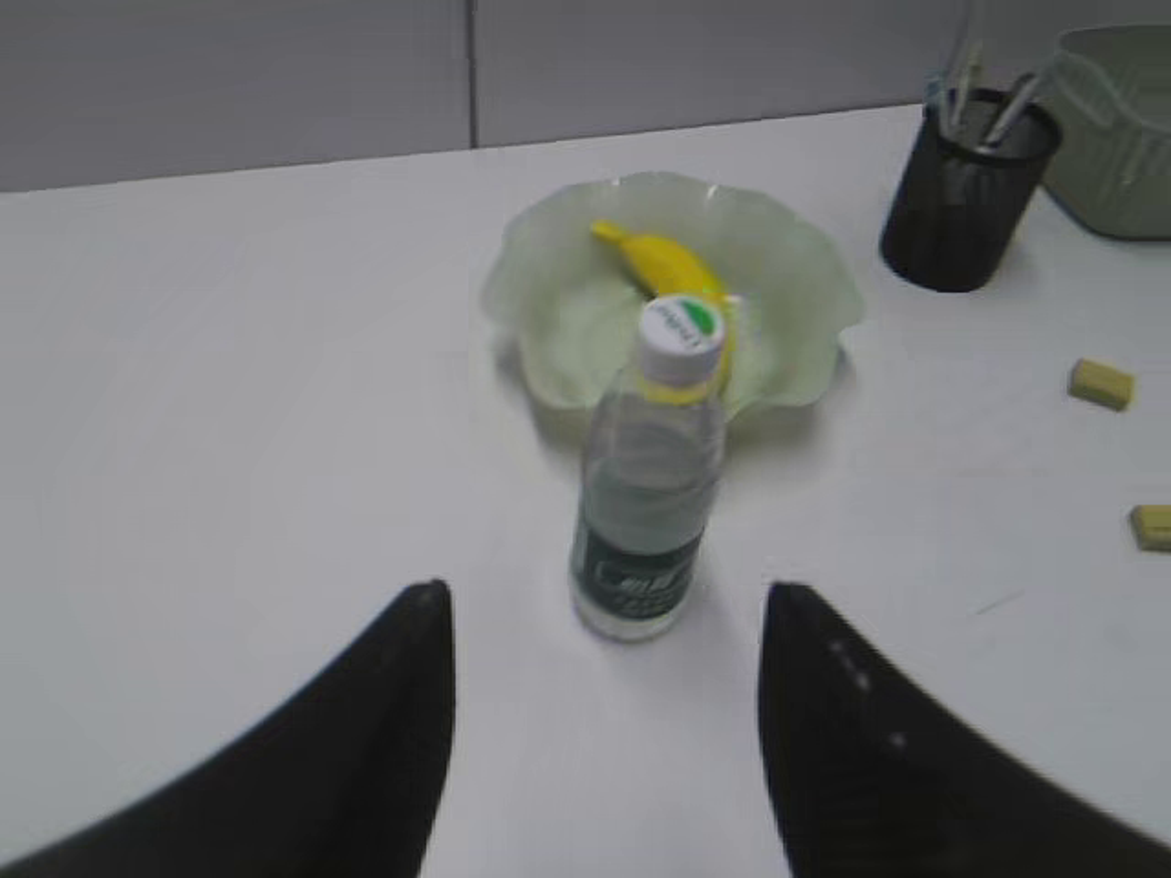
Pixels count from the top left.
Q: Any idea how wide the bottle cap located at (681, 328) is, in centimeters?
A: That'd be about 2.8 cm.
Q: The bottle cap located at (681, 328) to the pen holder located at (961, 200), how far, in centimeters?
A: Just about 32.6 cm.
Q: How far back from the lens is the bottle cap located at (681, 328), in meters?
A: Estimated at 0.307 m.
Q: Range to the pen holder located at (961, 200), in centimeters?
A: 55.0 cm.
